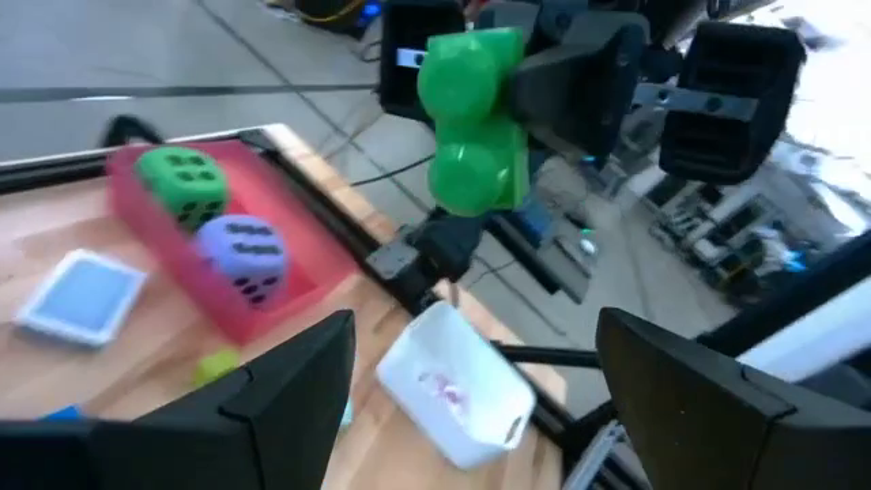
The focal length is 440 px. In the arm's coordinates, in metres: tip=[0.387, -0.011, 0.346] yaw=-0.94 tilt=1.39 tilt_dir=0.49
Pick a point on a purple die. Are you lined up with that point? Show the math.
Purple die: at (245, 255)
Going straight down, the gripper lands: below the picture
Error right in the picture ≈ -0.062 m
Error up in the picture ≈ 0.304 m
Picture right, in the arm's axes = (cos(yaw), sin(yaw)) = (cos(-0.94), sin(-0.94)) = (0.590, -0.808)
Picture up, in the arm's axes = (-sin(yaw), cos(yaw)) = (0.808, 0.590)
Move = error right * picture right + error up * picture up = -0.062 * (0.590, -0.808) + 0.304 * (0.808, 0.590) = (0.209, 0.229) m
Target = tip + move = (0.387, -0.011) + (0.209, 0.229) = (0.596, 0.218) m
Distance to move = sqrt(0.209^2 + 0.229^2) = 0.310 m
Lined up (within 0.02 m)? 0.310 >= 0.02, so no
